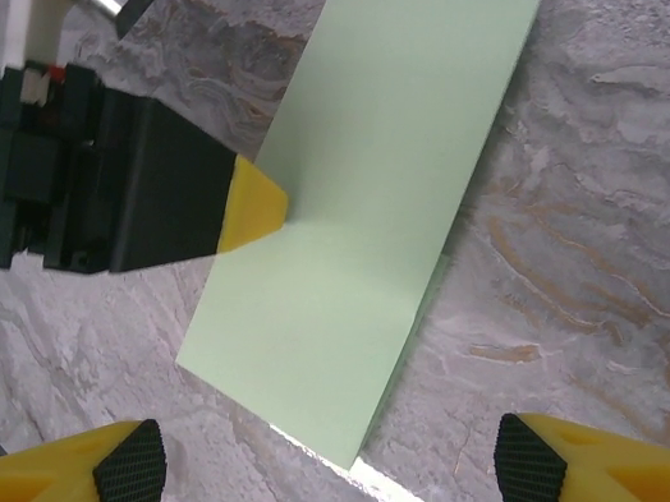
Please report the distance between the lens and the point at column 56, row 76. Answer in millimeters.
I'd say 154 millimeters.
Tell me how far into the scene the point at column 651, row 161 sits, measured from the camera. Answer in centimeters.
Roughly 16.6 centimeters from the viewpoint.
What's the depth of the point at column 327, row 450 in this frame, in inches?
The camera is 8.3 inches from the point at column 327, row 450.
